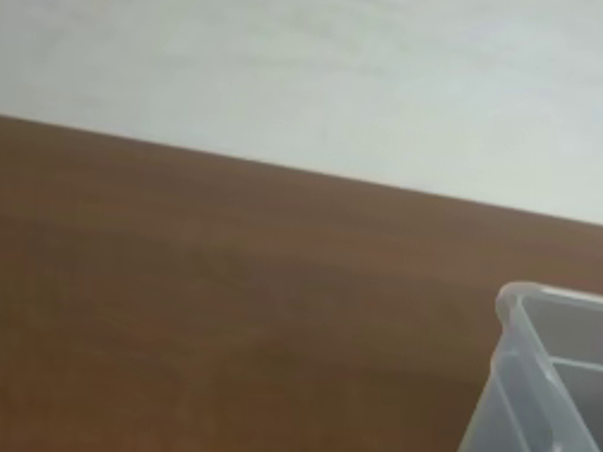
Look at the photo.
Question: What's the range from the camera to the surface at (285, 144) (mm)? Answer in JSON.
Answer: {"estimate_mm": 635}

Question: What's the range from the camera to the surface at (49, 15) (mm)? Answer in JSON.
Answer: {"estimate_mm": 560}

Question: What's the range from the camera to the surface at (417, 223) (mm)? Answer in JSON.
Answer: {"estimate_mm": 611}

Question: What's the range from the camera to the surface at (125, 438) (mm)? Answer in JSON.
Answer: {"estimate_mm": 333}

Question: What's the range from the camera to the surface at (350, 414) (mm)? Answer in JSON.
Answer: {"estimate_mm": 388}

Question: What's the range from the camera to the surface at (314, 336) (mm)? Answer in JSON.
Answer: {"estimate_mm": 442}

